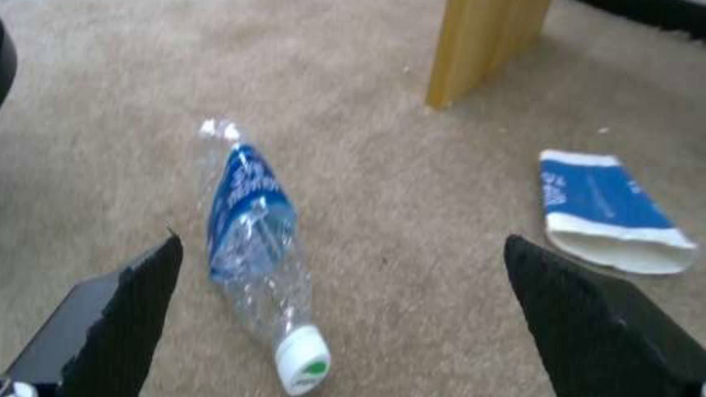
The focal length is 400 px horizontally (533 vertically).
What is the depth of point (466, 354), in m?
0.281
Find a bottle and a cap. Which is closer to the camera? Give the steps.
Bottle: pixel (255, 257), depth ≈ 28.0 cm
Cap: pixel (302, 353), depth ≈ 23.7 cm
Comparison: 23.7 < 28.0
Closer: cap
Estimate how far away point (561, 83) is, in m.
0.590
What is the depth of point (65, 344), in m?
0.076
